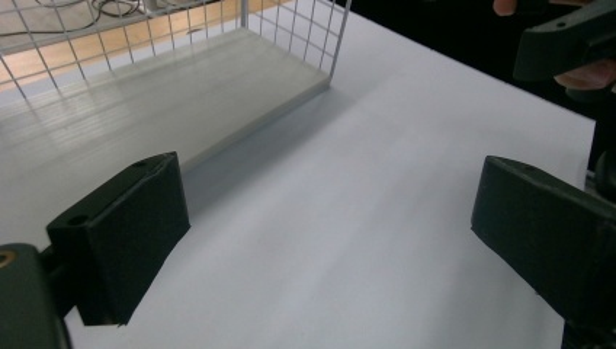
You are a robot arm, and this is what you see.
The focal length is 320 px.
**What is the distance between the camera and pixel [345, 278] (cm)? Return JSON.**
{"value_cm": 23}

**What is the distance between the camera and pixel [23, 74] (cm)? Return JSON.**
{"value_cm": 31}

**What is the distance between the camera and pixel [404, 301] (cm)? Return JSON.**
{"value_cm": 23}

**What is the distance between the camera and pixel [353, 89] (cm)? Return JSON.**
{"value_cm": 40}

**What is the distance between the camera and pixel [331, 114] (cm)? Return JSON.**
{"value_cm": 36}

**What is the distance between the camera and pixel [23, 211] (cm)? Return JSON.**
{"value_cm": 21}

